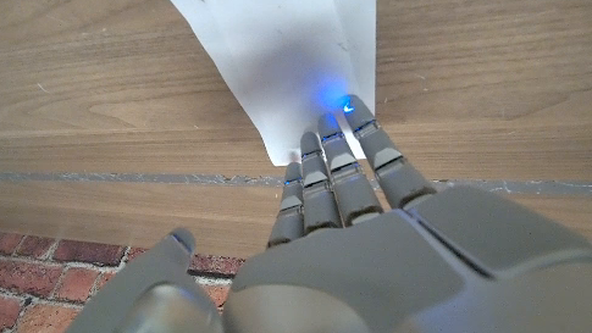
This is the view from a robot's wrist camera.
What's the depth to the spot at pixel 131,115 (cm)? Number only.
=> 21.0
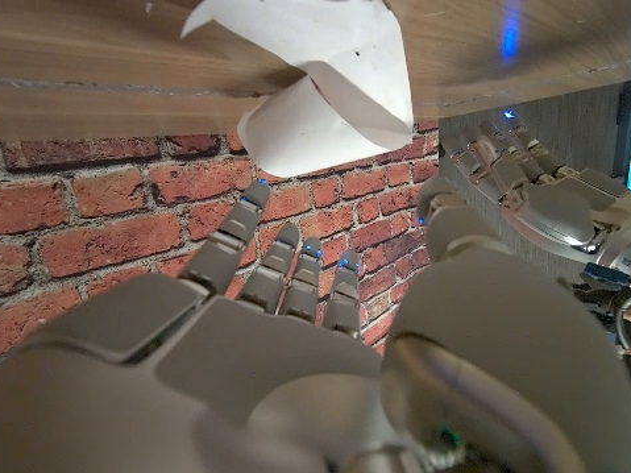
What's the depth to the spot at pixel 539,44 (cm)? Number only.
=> 31.4
